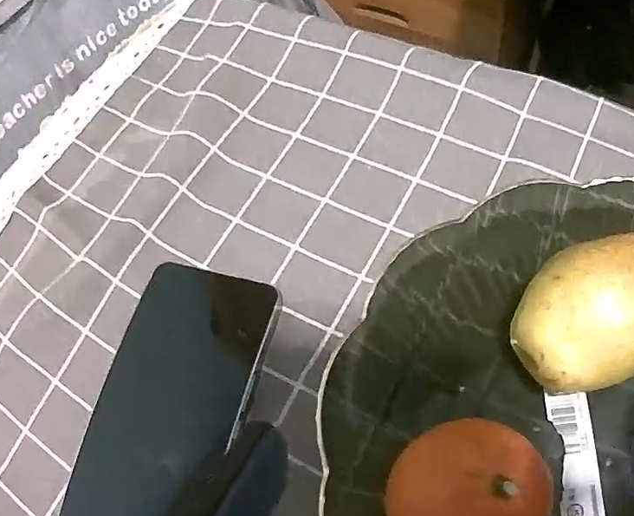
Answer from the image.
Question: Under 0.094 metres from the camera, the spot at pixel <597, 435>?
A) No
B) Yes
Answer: A)

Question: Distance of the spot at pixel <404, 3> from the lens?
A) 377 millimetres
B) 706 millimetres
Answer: B)

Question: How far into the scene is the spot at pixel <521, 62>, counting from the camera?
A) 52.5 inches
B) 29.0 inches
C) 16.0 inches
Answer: B)

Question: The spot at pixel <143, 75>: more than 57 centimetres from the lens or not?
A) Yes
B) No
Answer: B)

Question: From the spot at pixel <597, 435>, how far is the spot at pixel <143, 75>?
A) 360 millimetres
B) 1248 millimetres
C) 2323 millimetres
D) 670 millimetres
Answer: A)

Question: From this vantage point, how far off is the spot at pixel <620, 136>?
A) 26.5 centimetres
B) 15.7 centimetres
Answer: A)

